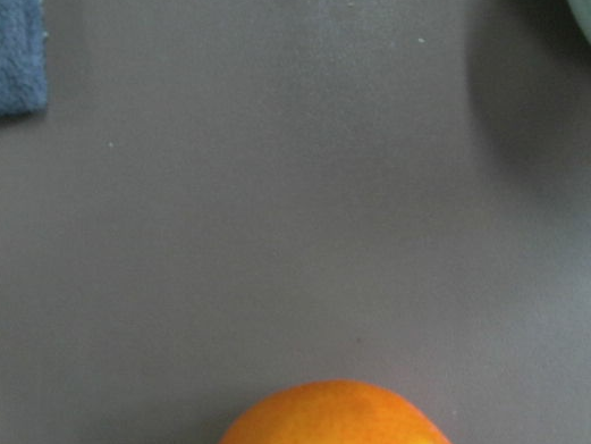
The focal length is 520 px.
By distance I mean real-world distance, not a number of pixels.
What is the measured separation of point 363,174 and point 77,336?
0.330 feet

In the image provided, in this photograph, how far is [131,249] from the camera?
0.160 m

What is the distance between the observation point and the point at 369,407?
12.4cm

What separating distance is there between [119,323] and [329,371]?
0.065 m

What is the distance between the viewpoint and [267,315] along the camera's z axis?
16.1cm

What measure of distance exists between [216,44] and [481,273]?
0.110m

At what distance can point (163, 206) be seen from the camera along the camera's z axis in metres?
0.161

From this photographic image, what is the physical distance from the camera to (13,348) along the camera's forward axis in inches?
6.17

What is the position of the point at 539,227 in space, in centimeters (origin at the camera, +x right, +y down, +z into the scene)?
(7.7, 0.2, 16.7)

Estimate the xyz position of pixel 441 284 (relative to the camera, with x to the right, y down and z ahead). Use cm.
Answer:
(4.5, 1.9, 16.4)

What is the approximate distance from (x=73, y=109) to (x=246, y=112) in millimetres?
54

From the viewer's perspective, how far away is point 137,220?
16.0 cm

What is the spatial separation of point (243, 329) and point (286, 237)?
31mm

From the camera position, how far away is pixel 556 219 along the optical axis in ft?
0.549

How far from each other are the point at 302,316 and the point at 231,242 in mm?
31

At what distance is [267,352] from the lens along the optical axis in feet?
0.526

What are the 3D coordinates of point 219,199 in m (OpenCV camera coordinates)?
(-0.024, -0.007, 0.162)

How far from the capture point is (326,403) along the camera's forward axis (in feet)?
0.411
